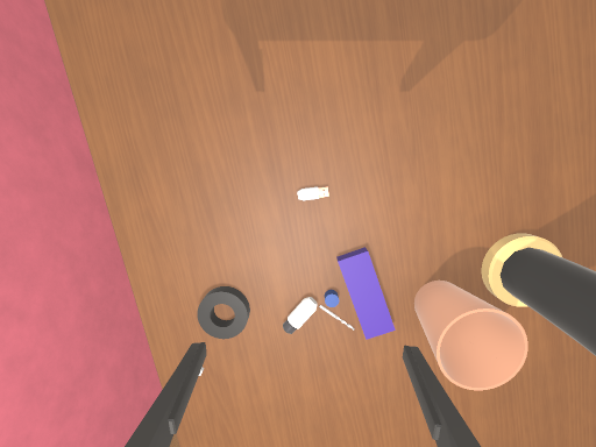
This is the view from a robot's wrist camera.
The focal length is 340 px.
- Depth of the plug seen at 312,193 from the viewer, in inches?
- 15.9 inches
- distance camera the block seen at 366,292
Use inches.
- 16.3 inches
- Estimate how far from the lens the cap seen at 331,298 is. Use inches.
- 16.6 inches
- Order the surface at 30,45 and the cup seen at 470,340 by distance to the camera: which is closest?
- the cup seen at 470,340
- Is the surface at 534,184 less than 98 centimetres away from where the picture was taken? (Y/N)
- Y
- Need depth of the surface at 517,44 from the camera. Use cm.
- 37.7 centimetres
